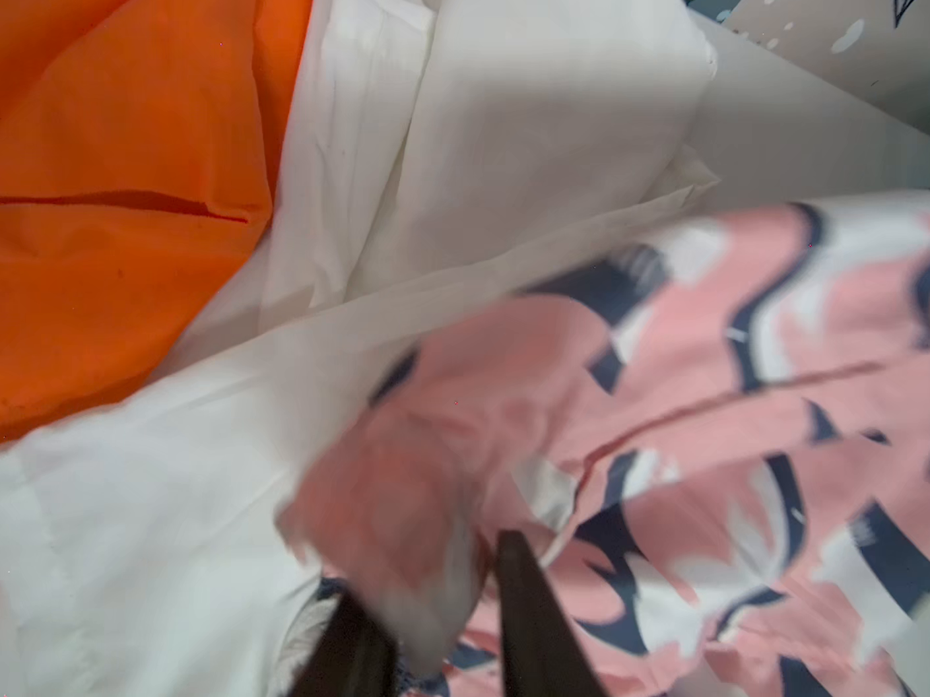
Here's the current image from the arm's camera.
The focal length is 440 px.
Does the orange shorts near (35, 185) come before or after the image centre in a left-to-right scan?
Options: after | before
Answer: before
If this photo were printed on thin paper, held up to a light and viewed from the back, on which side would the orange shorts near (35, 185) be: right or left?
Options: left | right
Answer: right
